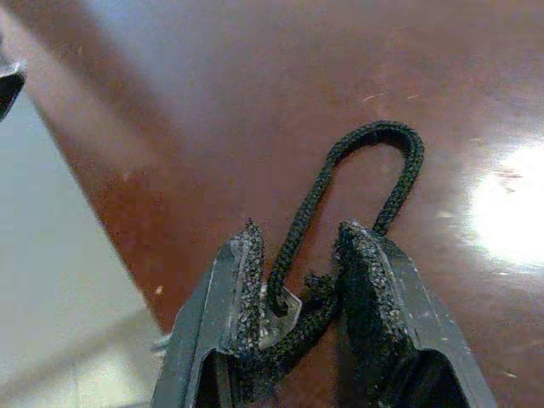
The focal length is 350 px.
Query: Is the spot at column 451, row 186 more than 7 centimeters from where the picture was taken?
Result: yes
Query: Guess how far the spot at column 108, row 280 is from the lens. In cm, please. Digits only.
Result: 12
Query: Looking at this photo, what's the depth of the spot at column 425, row 325? In cm, please. Digits only.
Result: 6
Query: Which of the spot at column 320, row 151 and the spot at column 356, row 256 is at the front, depth-wise?
Result: spot at column 356, row 256
Query: Distance of the spot at column 425, row 325 relative to the spot at column 451, row 186? In cm, please. Digits only.
Result: 6
Query: From where this photo was taken, how far away is the spot at column 482, row 201? In cm, please. Digits only.
Result: 10
